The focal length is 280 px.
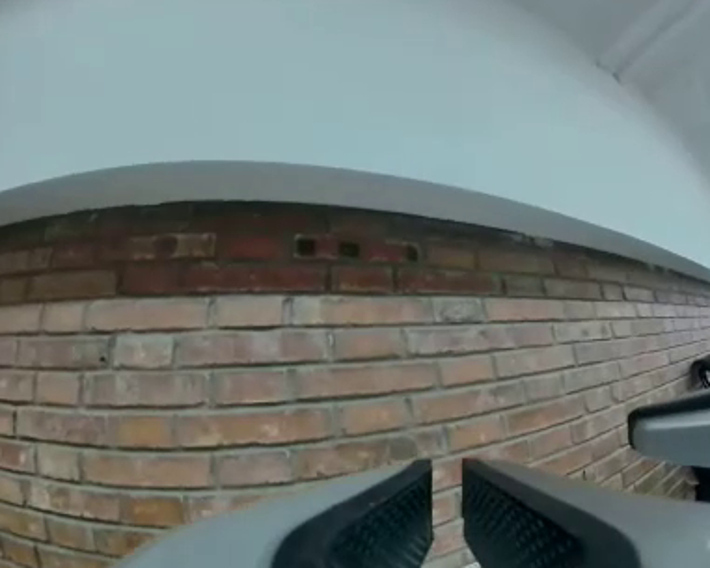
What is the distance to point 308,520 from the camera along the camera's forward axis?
2.41 inches

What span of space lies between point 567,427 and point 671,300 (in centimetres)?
84.5

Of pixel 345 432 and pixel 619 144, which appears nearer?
pixel 345 432

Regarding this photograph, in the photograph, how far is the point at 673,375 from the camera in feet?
1.717

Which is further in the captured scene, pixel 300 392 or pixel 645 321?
pixel 645 321

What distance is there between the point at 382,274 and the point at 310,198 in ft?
0.585

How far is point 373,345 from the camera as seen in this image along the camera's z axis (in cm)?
46.0

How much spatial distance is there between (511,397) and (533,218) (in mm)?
369

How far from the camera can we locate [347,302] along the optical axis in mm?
483

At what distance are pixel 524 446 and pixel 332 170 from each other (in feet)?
1.925

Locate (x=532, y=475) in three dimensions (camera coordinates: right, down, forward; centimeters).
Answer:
(5.3, 6.1, 6.4)

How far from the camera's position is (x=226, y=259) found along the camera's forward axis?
1.594 feet

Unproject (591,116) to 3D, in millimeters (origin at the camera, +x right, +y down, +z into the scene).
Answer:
(747, -623, 687)

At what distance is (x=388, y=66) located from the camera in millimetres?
527

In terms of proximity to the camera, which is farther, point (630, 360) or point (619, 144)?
point (619, 144)

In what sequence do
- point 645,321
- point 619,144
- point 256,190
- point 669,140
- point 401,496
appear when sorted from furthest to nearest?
point 669,140, point 619,144, point 645,321, point 256,190, point 401,496

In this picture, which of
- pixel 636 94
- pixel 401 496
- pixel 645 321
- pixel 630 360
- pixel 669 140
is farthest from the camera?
pixel 636 94

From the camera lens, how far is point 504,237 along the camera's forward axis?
0.588m

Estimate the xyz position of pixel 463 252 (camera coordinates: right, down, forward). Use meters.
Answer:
(0.218, -0.070, 0.554)

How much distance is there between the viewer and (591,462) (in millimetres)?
400

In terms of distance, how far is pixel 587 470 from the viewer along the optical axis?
1.290 ft

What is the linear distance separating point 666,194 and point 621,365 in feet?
2.570

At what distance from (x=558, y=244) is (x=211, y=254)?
0.776 meters
